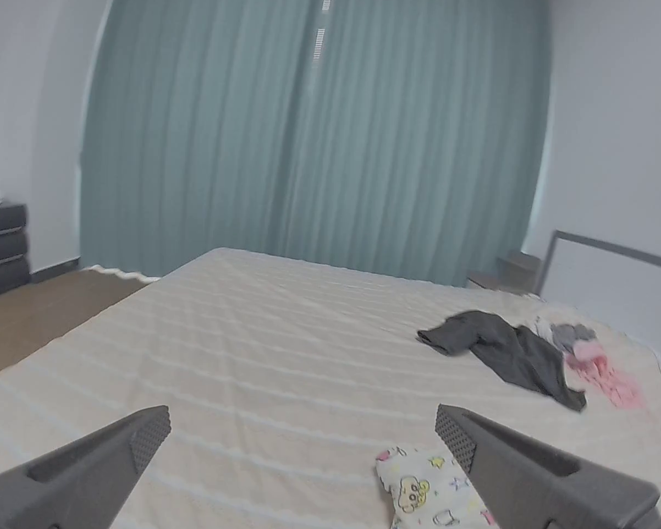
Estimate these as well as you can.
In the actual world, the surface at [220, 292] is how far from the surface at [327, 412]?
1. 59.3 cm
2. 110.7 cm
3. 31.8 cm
1

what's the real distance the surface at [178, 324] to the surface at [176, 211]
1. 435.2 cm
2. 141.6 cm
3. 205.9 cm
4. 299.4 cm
2

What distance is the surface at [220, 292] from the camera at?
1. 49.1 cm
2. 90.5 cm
2

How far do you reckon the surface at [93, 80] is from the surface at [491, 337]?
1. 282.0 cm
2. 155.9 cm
1

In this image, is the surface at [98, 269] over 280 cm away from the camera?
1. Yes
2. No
2

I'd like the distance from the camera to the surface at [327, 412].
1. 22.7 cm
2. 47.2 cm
2

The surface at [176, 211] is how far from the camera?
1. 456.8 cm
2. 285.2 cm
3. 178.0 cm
3

